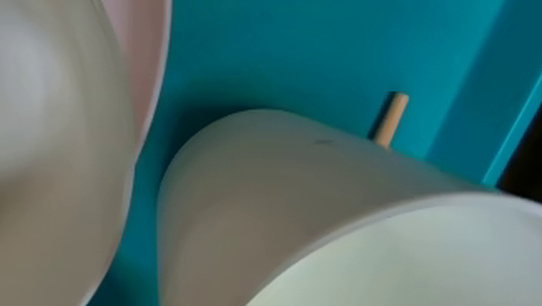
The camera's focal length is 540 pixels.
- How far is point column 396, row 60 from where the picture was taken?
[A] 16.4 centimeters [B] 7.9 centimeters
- A
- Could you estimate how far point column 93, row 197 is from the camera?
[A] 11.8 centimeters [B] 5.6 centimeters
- A
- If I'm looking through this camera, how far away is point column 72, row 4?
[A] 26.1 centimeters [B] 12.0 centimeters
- B
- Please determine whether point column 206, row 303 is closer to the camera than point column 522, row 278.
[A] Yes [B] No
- A
